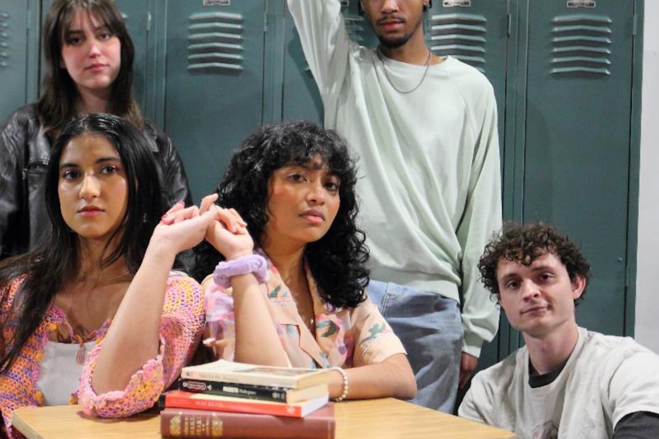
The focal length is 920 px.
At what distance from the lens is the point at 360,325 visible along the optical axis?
7.05 feet

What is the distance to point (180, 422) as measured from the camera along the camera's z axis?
1529 mm

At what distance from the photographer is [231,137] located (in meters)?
3.14

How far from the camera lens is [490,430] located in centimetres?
167

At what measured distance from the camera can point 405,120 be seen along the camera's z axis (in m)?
2.99

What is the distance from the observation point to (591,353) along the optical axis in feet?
7.72

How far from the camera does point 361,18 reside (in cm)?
314

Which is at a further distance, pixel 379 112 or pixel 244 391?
pixel 379 112

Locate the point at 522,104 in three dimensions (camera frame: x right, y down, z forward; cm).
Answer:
(65, -39, 314)

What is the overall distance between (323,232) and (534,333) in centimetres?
65

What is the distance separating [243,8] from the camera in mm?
3142

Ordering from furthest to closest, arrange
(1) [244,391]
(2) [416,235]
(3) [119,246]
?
1. (2) [416,235]
2. (3) [119,246]
3. (1) [244,391]

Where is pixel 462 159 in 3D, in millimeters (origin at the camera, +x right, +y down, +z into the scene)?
(434, -196, 3026)

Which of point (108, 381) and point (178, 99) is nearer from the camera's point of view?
point (108, 381)

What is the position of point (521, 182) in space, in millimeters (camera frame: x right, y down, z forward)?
(650, -124, 3146)

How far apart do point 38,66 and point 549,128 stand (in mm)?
1759

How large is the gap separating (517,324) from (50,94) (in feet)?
5.46

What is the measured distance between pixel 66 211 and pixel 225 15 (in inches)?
52.3

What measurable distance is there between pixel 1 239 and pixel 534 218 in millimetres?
1754

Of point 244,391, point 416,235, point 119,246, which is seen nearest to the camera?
point 244,391

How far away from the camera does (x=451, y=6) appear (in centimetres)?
316

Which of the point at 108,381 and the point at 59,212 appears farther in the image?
the point at 59,212

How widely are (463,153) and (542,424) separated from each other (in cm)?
100
